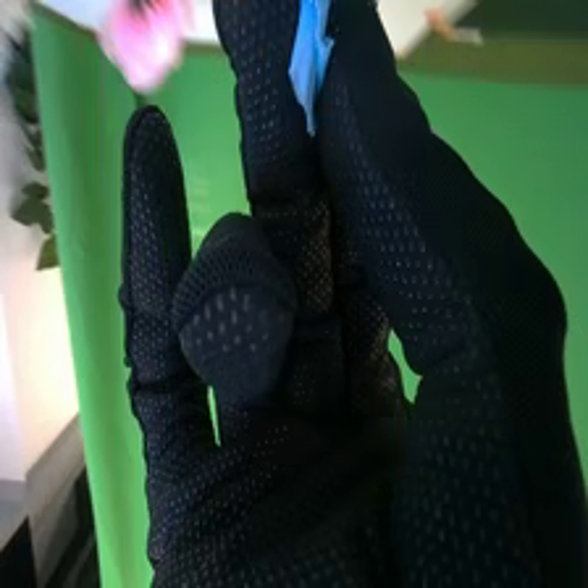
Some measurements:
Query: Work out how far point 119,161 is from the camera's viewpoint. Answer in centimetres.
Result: Approx. 78 cm
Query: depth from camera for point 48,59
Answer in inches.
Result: Approx. 27 in
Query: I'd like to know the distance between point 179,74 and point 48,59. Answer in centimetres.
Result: Approx. 29 cm
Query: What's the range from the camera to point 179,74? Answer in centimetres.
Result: Approx. 73 cm
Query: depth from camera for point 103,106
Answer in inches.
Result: Approx. 29 in
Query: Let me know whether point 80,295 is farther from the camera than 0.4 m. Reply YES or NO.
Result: YES
